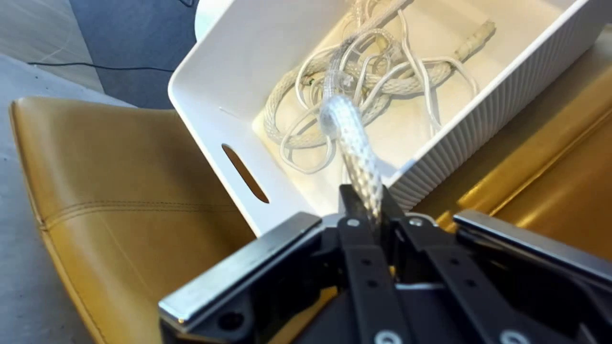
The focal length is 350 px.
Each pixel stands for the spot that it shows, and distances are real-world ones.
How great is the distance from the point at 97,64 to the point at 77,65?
5.61 inches

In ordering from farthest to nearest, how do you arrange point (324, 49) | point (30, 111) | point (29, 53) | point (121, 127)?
point (29, 53) → point (324, 49) → point (121, 127) → point (30, 111)

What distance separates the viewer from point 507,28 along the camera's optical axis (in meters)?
0.41

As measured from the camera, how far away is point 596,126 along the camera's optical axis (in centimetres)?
35.7

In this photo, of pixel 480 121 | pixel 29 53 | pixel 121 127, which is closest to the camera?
pixel 480 121

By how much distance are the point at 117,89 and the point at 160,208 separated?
1863 millimetres

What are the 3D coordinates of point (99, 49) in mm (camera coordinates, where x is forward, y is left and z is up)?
(2082, 1221, 733)

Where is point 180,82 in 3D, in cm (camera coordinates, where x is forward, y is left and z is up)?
(43.1, 15.3, 11.1)

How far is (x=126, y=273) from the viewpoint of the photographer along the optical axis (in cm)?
28.5

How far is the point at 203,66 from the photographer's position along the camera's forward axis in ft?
1.44

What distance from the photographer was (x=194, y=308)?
0.282ft

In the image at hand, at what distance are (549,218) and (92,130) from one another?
0.50m

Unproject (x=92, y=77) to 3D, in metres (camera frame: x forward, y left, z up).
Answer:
(1.953, 1.188, 0.530)

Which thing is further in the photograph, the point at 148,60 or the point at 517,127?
the point at 148,60

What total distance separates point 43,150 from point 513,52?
1.639 feet

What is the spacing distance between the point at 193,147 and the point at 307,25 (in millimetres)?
234

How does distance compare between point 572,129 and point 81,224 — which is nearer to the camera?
point 81,224

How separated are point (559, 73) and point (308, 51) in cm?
31.2

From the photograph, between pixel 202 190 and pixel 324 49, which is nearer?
pixel 202 190

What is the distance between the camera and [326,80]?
0.51 m

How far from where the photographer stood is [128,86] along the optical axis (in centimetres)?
189.6

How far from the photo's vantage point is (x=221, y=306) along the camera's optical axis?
0.09 metres

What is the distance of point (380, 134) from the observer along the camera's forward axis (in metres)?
0.46
